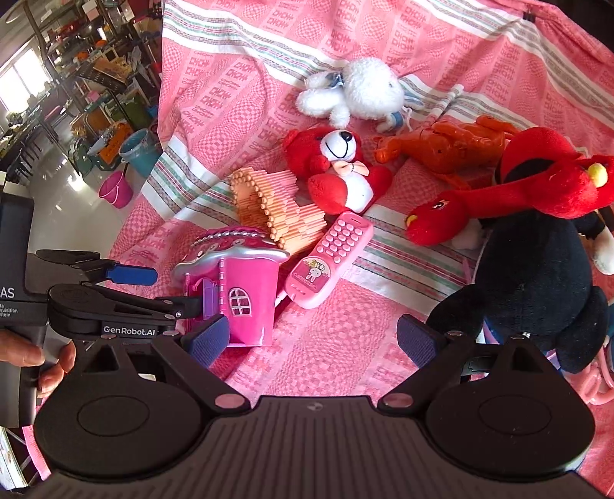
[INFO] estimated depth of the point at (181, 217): 0.285 m.
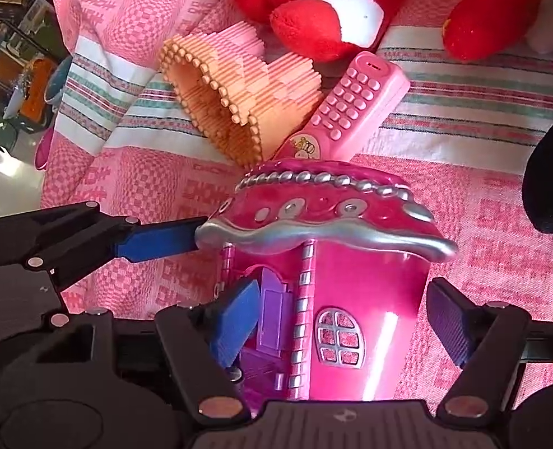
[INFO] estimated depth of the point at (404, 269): 0.131 m.
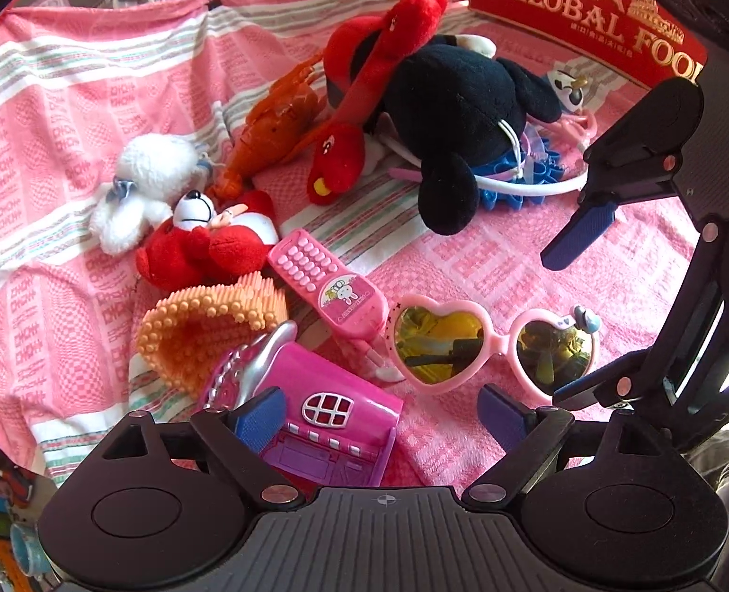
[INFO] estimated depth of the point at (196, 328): 0.200 m.
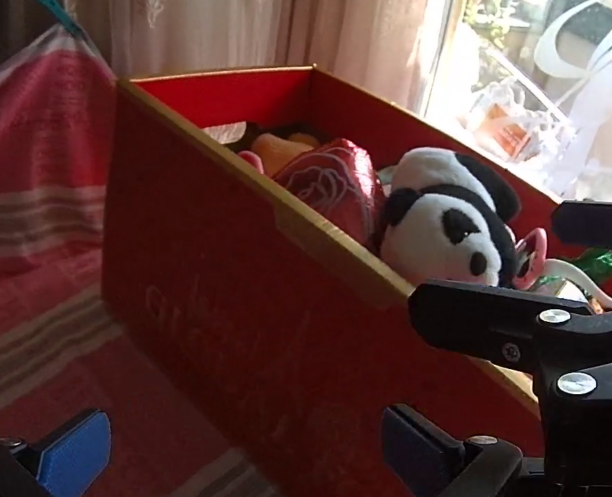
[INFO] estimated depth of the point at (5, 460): 0.079 m.
